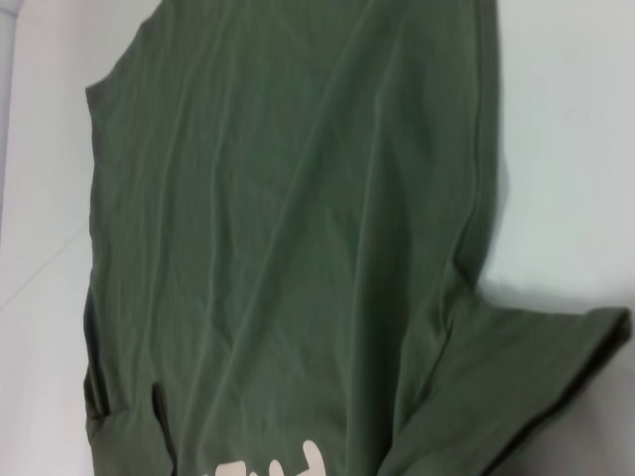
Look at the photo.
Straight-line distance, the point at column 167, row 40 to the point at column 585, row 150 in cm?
46.5 centimeters

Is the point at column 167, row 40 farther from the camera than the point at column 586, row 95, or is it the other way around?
The point at column 167, row 40

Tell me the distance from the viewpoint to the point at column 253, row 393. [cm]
39.8 centimeters

